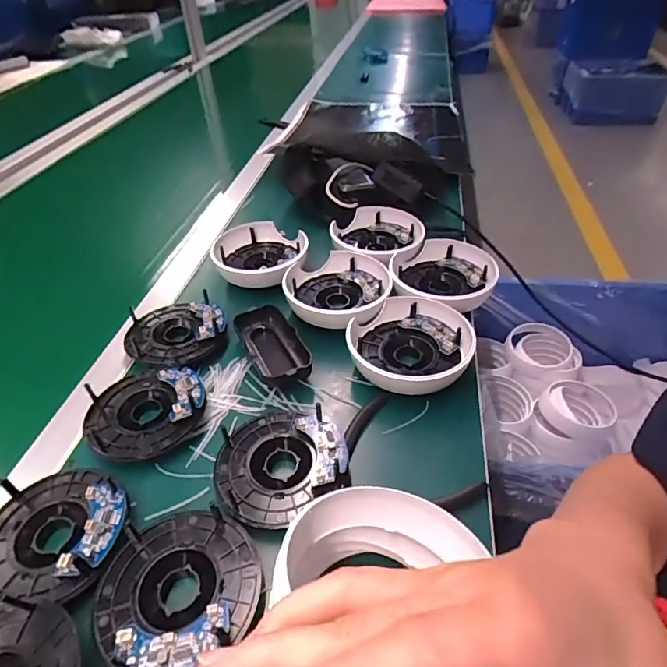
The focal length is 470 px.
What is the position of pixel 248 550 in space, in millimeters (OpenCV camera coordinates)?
(-58, 148, 317)

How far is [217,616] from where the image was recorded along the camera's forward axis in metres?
0.277

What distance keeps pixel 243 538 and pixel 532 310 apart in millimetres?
731

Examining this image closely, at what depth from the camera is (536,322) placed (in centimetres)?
90.4

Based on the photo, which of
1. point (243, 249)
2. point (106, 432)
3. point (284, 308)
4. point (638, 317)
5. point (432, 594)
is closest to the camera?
point (432, 594)

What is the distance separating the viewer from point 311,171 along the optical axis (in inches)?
27.68

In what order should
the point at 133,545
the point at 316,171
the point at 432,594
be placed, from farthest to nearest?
1. the point at 316,171
2. the point at 133,545
3. the point at 432,594

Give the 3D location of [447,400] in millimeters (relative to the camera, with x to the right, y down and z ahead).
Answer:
(103, 60, 421)

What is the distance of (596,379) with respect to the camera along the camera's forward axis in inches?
36.40

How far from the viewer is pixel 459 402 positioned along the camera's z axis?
0.423 meters

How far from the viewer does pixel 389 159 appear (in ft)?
2.214

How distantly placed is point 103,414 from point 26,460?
0.483 feet

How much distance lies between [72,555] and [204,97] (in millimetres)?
1698

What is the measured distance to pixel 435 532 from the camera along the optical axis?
0.943 ft

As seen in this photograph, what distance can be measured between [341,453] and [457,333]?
170 mm

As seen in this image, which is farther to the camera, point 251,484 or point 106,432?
point 106,432

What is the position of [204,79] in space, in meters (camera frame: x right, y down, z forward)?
(-0.457, -0.901, 1.649)

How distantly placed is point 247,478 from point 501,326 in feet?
2.270

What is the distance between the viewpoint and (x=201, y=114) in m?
1.679

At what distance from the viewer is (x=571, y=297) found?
2.850ft

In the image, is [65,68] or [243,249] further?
[65,68]

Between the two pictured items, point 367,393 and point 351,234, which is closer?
point 367,393

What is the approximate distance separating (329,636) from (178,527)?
0.734ft
